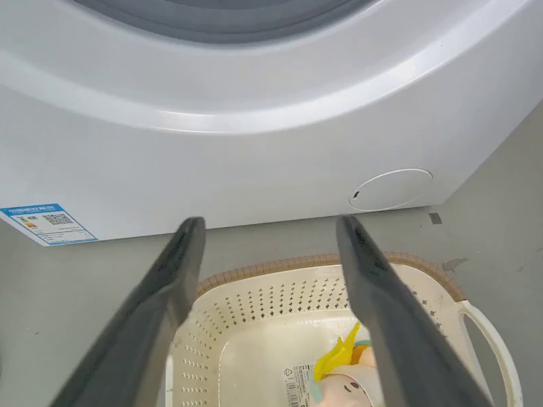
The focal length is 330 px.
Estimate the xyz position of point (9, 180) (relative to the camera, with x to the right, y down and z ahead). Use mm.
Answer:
(-268, -23, 335)

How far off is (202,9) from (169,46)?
41 mm

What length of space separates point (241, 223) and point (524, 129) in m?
0.596

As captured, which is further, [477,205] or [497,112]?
[477,205]

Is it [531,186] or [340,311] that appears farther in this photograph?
[531,186]

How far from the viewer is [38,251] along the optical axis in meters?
0.501

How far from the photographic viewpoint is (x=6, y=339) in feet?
1.446

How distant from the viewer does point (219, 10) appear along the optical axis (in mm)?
236

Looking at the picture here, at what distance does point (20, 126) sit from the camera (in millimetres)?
277

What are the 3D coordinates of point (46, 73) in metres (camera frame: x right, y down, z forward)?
(-0.176, -0.102, 0.256)

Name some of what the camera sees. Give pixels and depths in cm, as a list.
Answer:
- plush (346,403): 28.8 cm

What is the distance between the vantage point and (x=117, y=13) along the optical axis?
22.8 cm

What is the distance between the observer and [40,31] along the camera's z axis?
23.2 cm

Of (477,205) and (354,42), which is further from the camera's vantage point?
(477,205)

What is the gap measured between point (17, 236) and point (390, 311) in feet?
2.000

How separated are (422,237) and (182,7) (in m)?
0.466

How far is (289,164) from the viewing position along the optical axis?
1.214 feet

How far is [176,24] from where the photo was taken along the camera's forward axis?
9.44 inches
